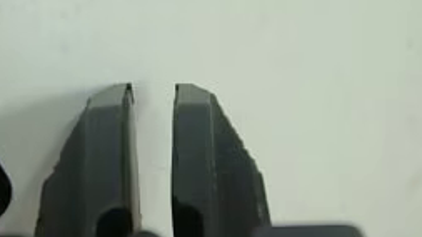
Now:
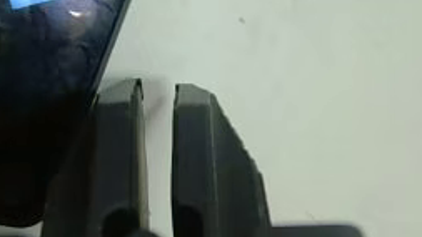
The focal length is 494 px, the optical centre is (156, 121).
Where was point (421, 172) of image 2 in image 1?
[274, 77]
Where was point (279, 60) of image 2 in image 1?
[37, 14]
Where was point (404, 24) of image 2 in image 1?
out of view
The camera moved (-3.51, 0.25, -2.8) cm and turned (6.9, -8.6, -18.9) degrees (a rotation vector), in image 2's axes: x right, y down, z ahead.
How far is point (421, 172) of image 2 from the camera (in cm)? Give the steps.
Match in image 1: (274, 77)
Lens distortion: small
Corrected for the turn = (274, 77) rotated by (-6.9, 8.6, 18.9) degrees = (353, 190)
Disparity in x = 353 − 421 = -68 px
Pixels from centre = 353 − 156 = 197 px
Depth = (focal length × move right − pixels from centre × move ahead) / disparity = (494 × (-3.51) − 197 × (-2.8)) / (-68) = (-1733.94 − (-551.6)) / (-68) = -1182.34 / (-68) = 17.4 cm
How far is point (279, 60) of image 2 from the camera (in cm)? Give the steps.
Match in image 1: (37, 14)
Lens distortion: small
Corrected for the turn = (37, 14) rotated by (-6.9, 8.6, 18.9) degrees = (143, 56)
Disparity in x = 143 − 279 = -136 px
Pixels from centre = 143 − 156 = -13 px
Depth = (focal length × move right − pixels from centre × move ahead) / disparity = (494 × (-3.51) − (-13) × (-2.8)) / (-136) = (-1733.94 − 36.4) / (-136) = -1770.34 / (-136) = 13.0 cm
